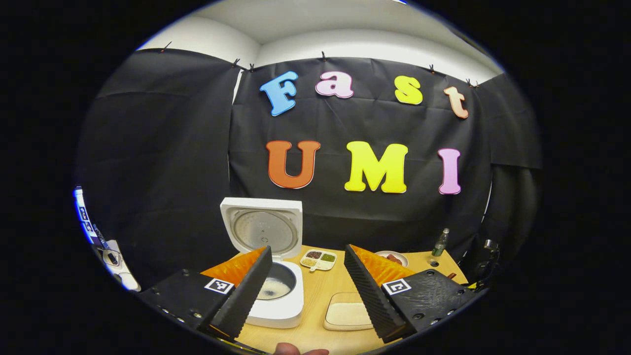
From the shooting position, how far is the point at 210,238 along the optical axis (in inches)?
28.43

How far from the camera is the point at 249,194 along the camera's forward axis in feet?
2.968

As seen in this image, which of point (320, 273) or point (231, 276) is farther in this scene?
point (320, 273)

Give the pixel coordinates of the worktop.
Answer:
(316, 305)

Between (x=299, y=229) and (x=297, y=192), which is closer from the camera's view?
(x=299, y=229)

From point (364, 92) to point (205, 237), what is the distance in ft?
4.277

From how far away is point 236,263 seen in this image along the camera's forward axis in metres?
0.098

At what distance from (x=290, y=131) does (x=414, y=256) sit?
1026mm

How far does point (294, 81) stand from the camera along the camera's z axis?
0.793 metres

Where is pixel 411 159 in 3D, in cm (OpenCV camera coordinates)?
(51.8, -11.8, 71.2)

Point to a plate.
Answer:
(395,258)

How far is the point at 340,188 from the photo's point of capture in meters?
0.818

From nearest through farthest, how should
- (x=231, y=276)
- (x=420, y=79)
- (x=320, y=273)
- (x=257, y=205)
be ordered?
(x=231, y=276) → (x=257, y=205) → (x=320, y=273) → (x=420, y=79)

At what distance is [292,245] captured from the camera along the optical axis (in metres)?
0.424

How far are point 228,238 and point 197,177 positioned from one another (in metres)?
0.476

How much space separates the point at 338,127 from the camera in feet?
2.605

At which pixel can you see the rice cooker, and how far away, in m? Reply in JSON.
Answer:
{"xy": [273, 291], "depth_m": 0.370}

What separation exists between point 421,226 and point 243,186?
1.093 metres

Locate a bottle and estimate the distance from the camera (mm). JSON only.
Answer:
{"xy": [440, 242], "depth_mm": 477}

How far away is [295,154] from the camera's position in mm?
854

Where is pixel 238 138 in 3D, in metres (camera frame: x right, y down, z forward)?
(-0.470, -0.293, 0.874)

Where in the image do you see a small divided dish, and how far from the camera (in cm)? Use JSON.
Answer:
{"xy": [319, 259], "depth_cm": 62.7}
